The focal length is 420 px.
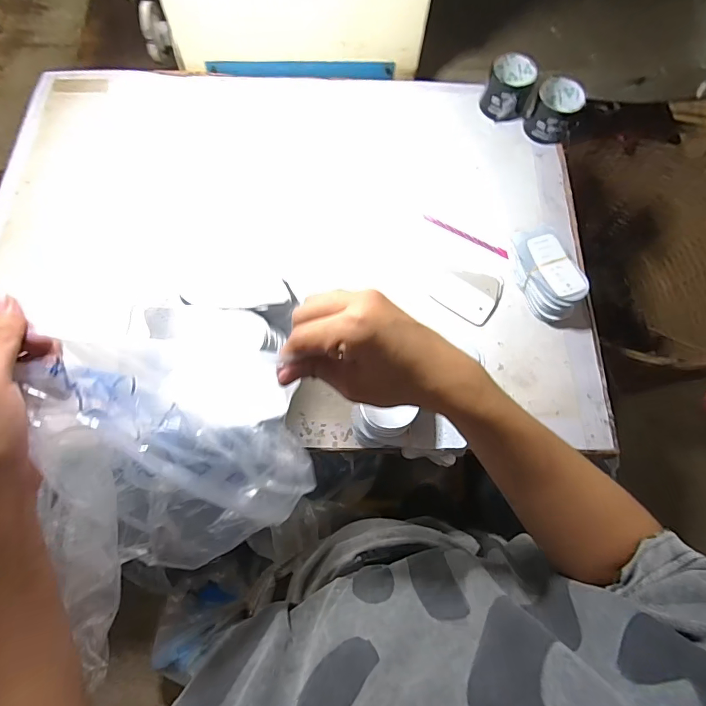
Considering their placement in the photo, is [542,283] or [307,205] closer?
[542,283]

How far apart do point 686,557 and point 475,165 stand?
0.768 m

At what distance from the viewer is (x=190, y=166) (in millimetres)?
881

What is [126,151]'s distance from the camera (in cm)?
82.6

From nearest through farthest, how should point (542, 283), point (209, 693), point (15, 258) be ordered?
point (209, 693) → point (542, 283) → point (15, 258)

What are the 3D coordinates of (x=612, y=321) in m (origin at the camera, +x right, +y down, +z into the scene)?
(1.034, -0.125, 1.657)

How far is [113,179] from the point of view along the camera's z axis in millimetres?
807

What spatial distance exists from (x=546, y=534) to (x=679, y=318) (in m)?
1.494

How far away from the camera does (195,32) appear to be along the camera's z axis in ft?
2.549

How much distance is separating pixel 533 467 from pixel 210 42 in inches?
36.76

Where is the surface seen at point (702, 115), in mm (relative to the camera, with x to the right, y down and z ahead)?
(1062, -723, 1262)

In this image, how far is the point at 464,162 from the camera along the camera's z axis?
861 millimetres

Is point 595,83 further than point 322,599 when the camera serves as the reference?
Yes

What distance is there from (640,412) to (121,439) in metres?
1.552

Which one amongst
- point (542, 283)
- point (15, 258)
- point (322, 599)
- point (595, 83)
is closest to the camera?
point (322, 599)

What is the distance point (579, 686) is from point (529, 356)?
1.592ft

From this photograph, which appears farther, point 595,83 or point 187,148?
point 595,83

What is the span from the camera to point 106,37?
1.742 meters

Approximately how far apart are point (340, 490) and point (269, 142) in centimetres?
84.5

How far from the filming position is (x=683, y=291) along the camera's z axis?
1.413m

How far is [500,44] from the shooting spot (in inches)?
39.67

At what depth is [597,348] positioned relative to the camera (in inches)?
26.28

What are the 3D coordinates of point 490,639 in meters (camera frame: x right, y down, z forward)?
(0.089, 0.184, 0.267)
